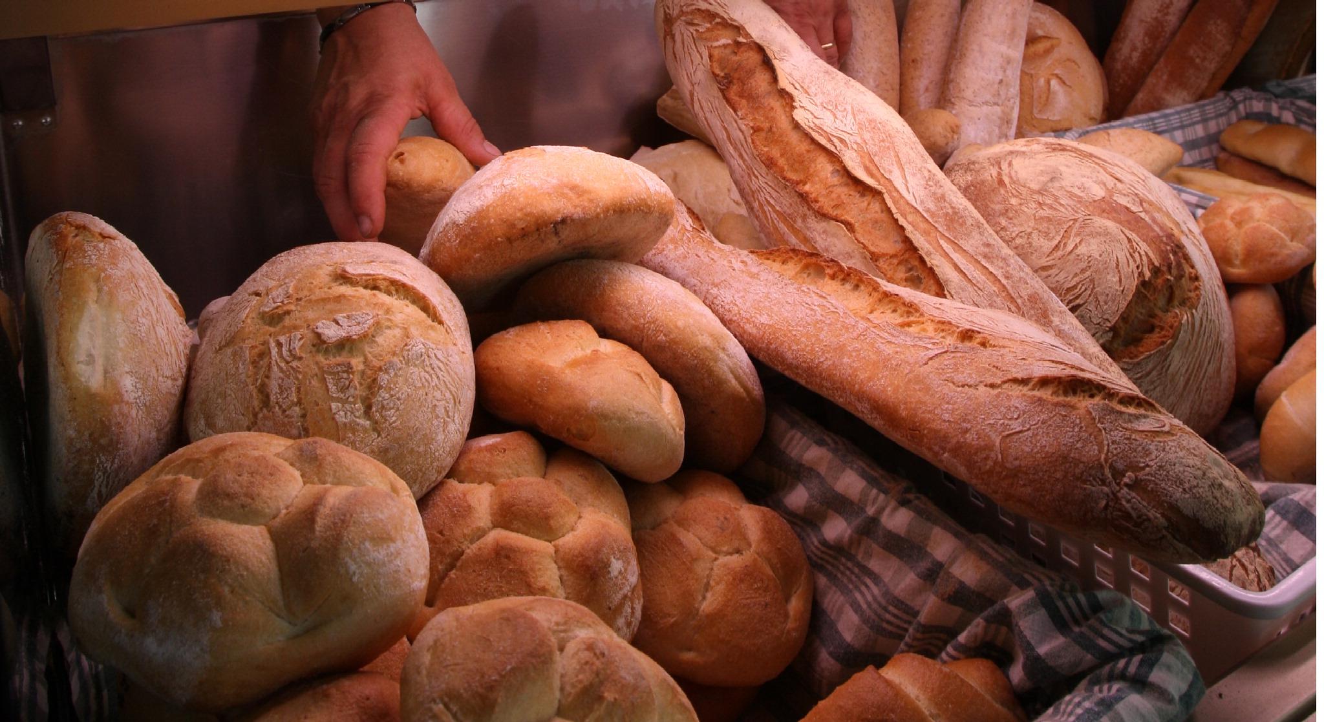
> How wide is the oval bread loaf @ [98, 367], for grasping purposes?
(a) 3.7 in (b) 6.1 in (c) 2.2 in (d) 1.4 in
(a)
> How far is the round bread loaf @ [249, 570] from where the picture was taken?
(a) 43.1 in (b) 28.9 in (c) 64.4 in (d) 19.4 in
(d)
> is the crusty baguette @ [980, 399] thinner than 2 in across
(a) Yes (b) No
(b)
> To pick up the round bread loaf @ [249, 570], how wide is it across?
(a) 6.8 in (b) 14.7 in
(a)
